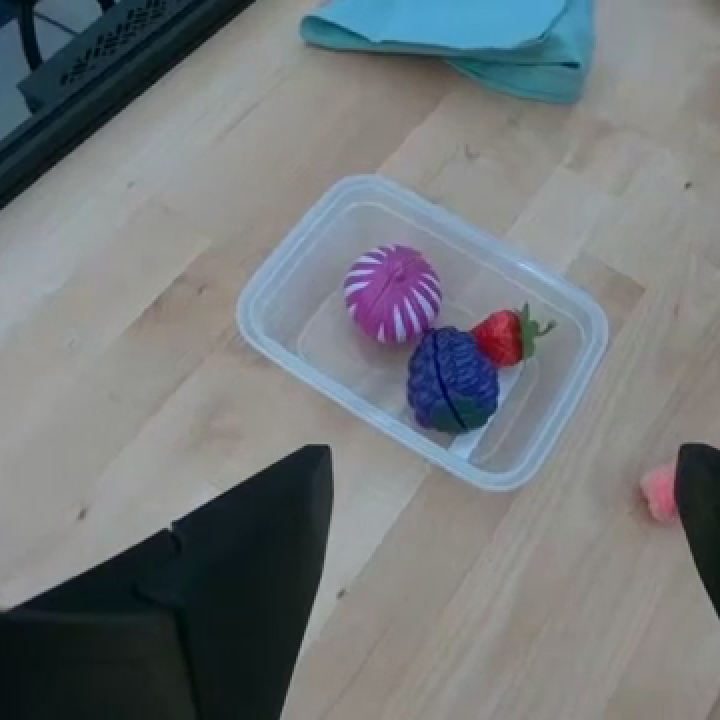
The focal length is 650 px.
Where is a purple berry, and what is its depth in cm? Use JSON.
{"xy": [451, 377], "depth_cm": 33.4}
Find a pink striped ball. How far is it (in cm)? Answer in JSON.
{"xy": [391, 293], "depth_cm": 34.8}
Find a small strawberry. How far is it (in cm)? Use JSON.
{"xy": [505, 339], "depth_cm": 36.1}
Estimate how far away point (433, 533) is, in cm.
34.7
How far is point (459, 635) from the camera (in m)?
0.329
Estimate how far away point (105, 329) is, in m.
0.367
